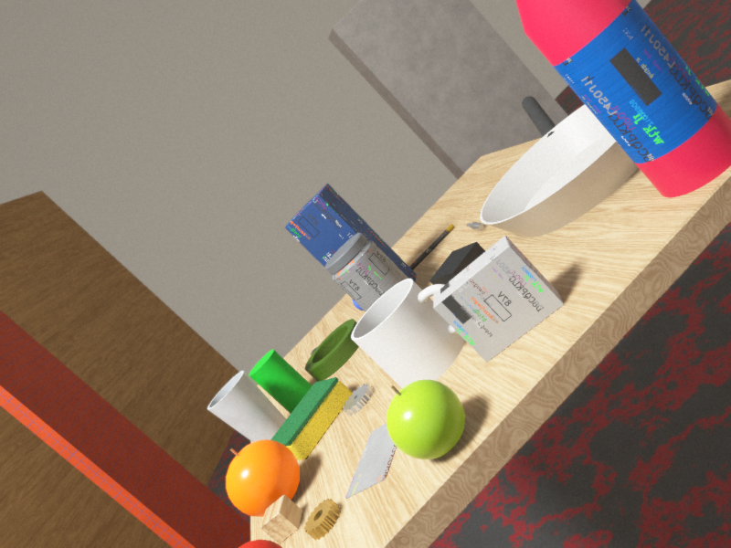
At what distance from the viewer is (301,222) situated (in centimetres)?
88.4

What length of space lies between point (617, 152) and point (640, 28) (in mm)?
154

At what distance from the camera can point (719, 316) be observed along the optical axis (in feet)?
5.542

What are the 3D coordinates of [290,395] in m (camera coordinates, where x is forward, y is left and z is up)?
(0.880, 0.107, -0.172)

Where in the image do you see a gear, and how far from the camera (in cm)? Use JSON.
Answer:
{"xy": [358, 399], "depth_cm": 70.8}

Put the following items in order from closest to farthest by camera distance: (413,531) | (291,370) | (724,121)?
(413,531), (724,121), (291,370)

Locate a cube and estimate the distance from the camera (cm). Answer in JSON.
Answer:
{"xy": [281, 519], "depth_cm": 58.5}

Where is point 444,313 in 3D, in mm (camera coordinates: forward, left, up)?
(542, -69, -35)

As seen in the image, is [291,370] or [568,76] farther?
[291,370]

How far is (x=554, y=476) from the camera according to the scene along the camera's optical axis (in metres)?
1.703

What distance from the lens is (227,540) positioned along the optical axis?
5.862ft

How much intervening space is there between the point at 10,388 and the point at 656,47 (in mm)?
1567

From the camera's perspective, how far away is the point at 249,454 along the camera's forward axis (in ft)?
2.100

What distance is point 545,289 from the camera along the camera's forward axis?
0.525 m

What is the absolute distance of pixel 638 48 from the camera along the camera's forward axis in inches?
18.61

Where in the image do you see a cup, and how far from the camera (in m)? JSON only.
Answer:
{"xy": [247, 409], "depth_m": 0.799}

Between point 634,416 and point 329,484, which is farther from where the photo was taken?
point 634,416

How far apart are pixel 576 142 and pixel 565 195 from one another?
0.215 meters

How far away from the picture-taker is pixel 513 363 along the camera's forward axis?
1.698ft

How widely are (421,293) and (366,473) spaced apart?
0.578 feet
